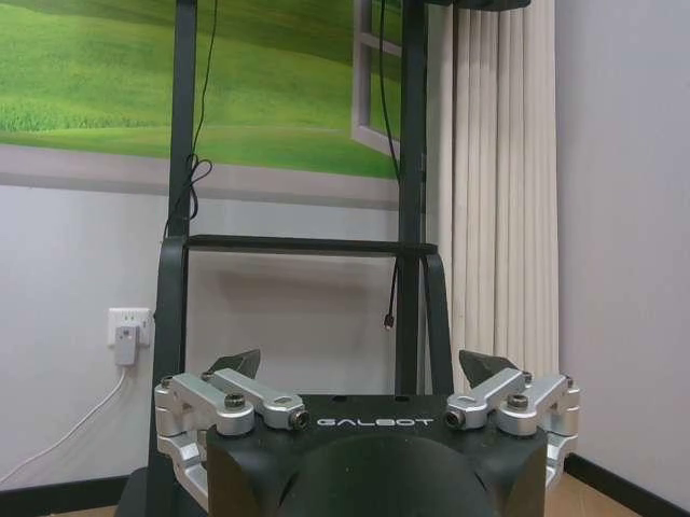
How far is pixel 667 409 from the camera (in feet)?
2.911

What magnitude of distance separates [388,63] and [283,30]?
0.940ft

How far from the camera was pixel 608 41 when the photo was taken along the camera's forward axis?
1.020 metres

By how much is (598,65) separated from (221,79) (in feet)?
3.037

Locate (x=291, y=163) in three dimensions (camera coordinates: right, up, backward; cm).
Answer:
(-11.9, 24.3, -103.8)

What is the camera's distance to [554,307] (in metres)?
1.107

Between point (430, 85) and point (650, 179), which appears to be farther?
point (430, 85)

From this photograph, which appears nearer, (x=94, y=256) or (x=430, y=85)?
(x=94, y=256)

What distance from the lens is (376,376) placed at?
3.648 feet

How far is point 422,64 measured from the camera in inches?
39.33

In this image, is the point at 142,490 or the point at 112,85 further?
the point at 112,85

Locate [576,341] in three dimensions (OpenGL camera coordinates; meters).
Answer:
(0.614, -0.208, -1.092)

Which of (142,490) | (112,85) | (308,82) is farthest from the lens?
(308,82)

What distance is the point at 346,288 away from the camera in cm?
108.5

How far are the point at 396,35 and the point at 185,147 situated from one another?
0.656 m

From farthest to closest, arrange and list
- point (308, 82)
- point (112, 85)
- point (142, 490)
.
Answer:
point (308, 82) → point (112, 85) → point (142, 490)

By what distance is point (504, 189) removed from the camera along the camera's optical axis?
1.062m

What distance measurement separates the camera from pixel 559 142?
1.143 m

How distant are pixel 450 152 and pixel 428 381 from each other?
0.556m

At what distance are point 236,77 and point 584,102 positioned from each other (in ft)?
2.879

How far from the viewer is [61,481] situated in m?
0.883

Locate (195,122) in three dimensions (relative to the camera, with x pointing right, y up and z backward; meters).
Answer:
(-0.332, 0.322, -0.968)

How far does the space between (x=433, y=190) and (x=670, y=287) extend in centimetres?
54.4
